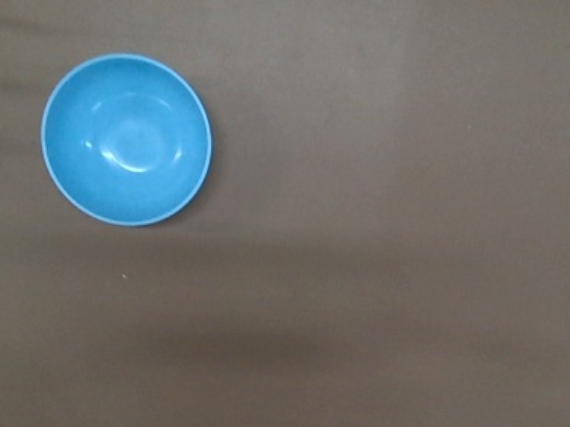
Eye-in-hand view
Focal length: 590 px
Input: Want the blue bowl at 125,133 closer to the image centre? Push it from which side, left or right?
Output: left
Input: Should a rope on the blue bowl at 125,133 be pulled leftwards to centre it in the frame?
Output: no
